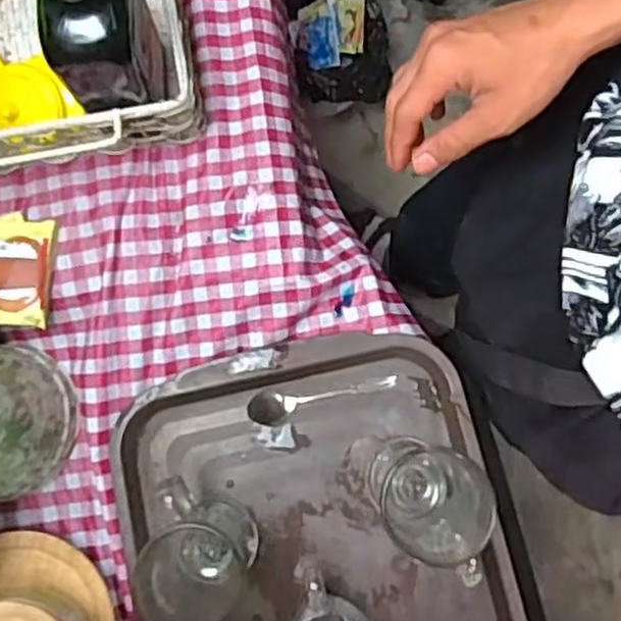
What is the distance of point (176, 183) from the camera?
636 millimetres

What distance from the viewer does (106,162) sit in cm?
62.6

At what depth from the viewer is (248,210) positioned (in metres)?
0.63

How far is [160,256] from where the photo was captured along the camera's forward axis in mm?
629

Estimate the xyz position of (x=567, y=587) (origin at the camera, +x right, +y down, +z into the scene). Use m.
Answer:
(0.417, 0.444, 1.285)

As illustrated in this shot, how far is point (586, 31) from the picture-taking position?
38.5 cm

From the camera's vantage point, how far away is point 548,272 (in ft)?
1.51

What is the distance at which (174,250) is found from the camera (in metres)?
0.63

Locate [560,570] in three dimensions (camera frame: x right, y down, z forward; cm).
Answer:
(41.0, 42.0, 129.3)

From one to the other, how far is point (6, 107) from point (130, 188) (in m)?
0.12

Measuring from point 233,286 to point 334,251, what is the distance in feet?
0.34

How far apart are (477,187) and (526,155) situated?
0.04m

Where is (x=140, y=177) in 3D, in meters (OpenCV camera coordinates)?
(-0.151, -0.120, 0.631)

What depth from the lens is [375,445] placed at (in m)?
0.65

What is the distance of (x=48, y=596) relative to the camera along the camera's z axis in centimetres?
59.4

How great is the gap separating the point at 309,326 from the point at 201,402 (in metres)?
0.12
